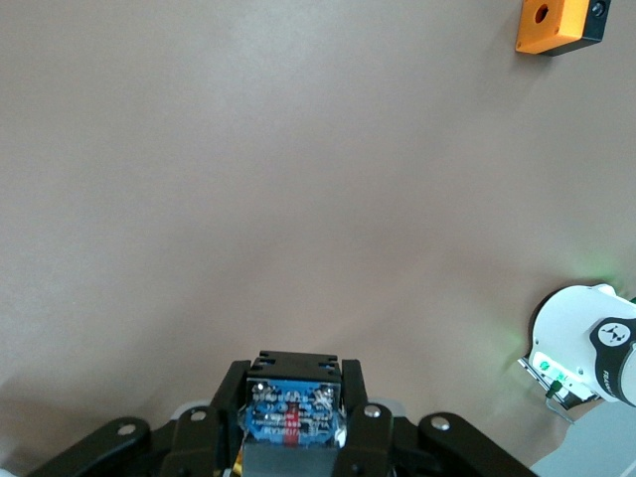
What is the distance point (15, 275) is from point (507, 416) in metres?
0.772

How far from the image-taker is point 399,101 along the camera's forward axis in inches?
19.92

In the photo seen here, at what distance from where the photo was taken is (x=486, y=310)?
610 mm

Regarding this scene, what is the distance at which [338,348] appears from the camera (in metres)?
0.564

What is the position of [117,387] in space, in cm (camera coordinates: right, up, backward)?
(-26.8, -19.4, -50.4)

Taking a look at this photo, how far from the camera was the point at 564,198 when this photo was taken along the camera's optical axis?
597 millimetres

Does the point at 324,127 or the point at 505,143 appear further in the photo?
the point at 505,143

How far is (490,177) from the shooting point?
0.560 meters

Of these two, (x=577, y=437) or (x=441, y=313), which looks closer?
(x=441, y=313)

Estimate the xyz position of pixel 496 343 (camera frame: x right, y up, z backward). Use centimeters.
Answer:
(29.0, -17.0, -62.9)

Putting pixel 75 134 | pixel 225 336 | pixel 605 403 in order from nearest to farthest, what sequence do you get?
pixel 75 134, pixel 225 336, pixel 605 403

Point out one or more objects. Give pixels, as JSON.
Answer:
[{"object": "button", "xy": [542, 14]}]

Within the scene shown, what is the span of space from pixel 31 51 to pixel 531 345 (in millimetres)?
796

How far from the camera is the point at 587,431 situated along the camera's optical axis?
0.717 metres

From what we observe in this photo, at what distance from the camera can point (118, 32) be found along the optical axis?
0.420 metres

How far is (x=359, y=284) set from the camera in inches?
21.64

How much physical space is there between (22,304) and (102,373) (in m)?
0.128

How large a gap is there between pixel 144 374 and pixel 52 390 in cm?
11.2
